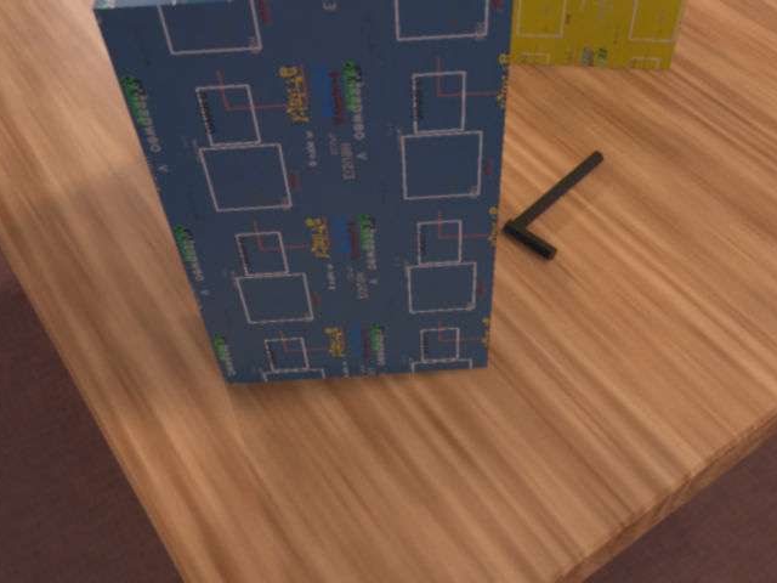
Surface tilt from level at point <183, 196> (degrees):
90
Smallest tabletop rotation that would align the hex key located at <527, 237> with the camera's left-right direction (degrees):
45
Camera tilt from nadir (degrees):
39
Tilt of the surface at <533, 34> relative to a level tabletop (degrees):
90
